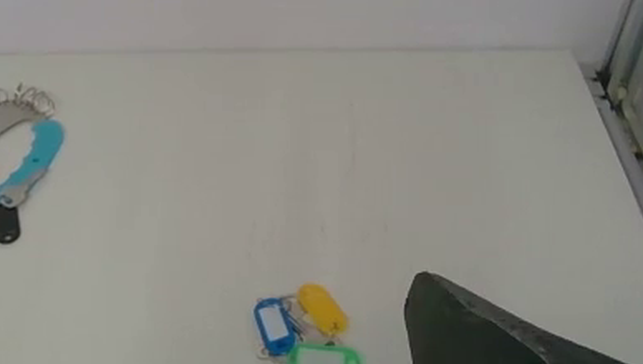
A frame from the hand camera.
Which is the more distant of pixel x=461, y=134 and pixel x=259, y=346?
(a) pixel x=461, y=134
(b) pixel x=259, y=346
Answer:
a
Determine whether pixel x=400, y=273 is positioned farther from the camera than pixel x=60, y=19.
(a) No
(b) Yes
Answer:
a
What's the as-the-crow-flies distance from pixel x=315, y=217 to pixel x=469, y=356?
(a) 46.5 cm
(b) 232.0 cm
(c) 79.5 cm
(d) 135.8 cm
Answer:
a
I'd like the distance from the camera to pixel x=536, y=141.
(a) 66.0 cm
(b) 27.4 cm
(c) 42.5 cm
Answer:
a
